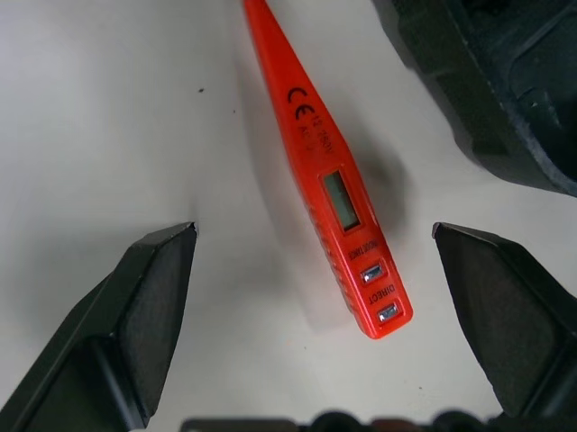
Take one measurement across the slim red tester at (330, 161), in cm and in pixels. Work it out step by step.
Physical size ~ 1.6 cm
Opposite edges: (294, 176), (350, 154)
Apparent size = sqrt((350 - 294)**2 + (176 - 154)**2) = 60 px
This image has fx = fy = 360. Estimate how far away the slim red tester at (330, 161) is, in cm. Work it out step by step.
Distance from the camera = focal length * physical size / apparent size = 360 * 1.6 / 60 = 9.6 cm
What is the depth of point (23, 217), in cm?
9.1
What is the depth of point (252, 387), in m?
0.116
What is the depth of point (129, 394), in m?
0.064
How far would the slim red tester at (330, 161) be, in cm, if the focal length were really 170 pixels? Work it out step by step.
Distance from the camera = focal length * physical size / apparent size = 170 * 1.6 / 60 = 4.5 cm
